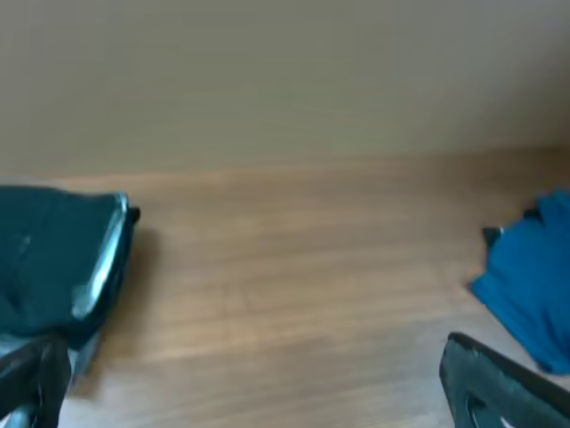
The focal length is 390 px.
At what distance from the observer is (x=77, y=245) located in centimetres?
48.9

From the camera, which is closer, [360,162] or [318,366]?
[318,366]

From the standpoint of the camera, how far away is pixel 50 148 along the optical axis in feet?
2.118

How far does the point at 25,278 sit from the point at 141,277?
0.170 m

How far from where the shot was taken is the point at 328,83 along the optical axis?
2.262 feet

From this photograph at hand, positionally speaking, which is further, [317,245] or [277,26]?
[317,245]

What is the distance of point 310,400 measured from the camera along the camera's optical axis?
0.505 metres

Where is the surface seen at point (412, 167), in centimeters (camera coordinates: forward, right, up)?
(85.8, 27.5, 10.2)

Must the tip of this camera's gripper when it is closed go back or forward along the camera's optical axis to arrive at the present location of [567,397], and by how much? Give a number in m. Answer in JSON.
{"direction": "back", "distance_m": 0.029}

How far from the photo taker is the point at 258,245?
660 mm

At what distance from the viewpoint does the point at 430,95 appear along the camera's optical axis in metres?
0.769

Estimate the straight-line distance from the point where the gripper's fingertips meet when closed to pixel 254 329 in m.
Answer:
0.483

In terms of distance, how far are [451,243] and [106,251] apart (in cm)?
58.8

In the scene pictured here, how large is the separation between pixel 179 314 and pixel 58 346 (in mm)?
493

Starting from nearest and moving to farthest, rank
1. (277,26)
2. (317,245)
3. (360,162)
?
(277,26) → (317,245) → (360,162)

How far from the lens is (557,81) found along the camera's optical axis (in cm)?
82.1

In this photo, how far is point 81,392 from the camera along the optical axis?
1.528ft

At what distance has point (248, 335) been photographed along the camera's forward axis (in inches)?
21.68

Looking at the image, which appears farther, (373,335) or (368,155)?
(368,155)

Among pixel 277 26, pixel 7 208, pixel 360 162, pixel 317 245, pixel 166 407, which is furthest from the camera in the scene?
pixel 360 162

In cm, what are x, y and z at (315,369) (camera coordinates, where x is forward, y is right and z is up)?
(53.2, 4.1, -21.3)

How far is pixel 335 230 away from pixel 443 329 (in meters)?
0.236

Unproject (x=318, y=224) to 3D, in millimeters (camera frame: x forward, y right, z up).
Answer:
(712, 60, -18)

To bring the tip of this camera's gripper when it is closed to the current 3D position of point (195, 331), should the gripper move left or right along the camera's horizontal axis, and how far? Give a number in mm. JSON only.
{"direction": "left", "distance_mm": 121}

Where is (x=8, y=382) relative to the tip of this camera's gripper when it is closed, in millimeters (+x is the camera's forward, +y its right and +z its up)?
(-26, -45, 2)

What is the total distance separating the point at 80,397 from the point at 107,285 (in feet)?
0.469

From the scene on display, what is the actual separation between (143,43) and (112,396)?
0.489 meters
